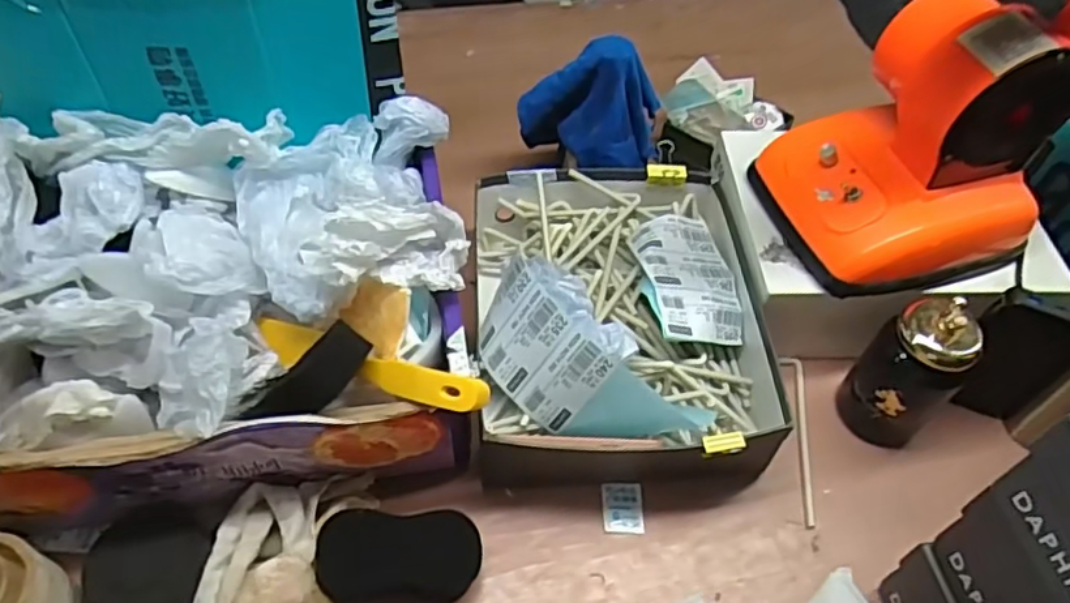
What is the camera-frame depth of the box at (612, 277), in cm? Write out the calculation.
Edges: (476, 424), (794, 424)
Physical size parallel to the image plane ≈ 30.0 cm
Apparent size = 794 - 476 = 318 px
Focal length ≈ 750 px
Depth = focal length · physical size / apparent size = 750 · 30.0 / 318 = 70.8 cm
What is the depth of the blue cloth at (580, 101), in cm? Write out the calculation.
Edges: (516, 106), (661, 106)
Physical size parallel to the image plane ≈ 15.0 cm
Apparent size = 661 - 516 = 145 px
Depth = focal length · physical size / apparent size = 750 · 15.0 / 145 = 77.6 cm
